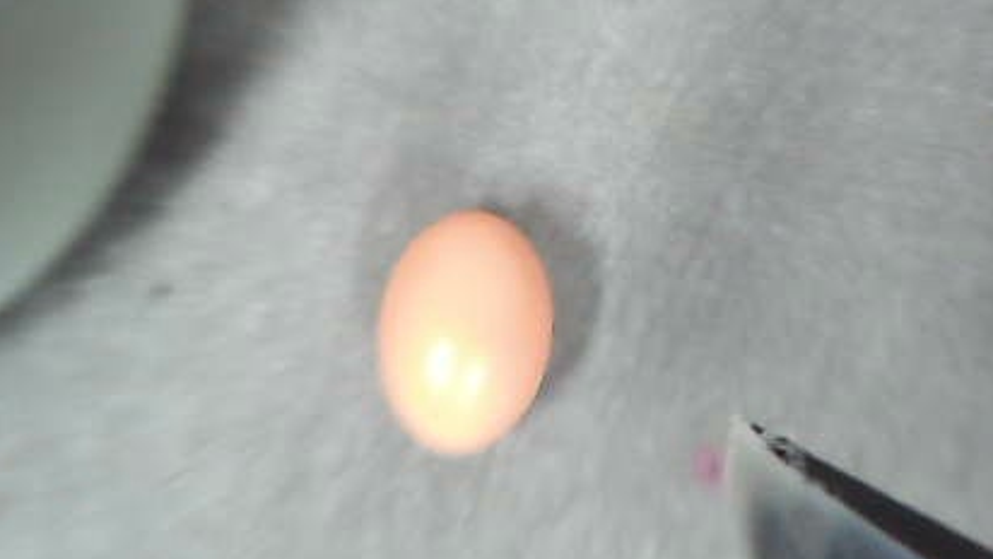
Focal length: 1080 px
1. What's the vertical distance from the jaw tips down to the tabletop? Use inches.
6.1 inches
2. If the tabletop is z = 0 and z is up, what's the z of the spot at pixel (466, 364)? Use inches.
1.3 inches
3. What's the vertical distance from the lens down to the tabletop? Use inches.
11.3 inches
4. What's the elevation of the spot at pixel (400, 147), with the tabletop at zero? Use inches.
0.0 inches
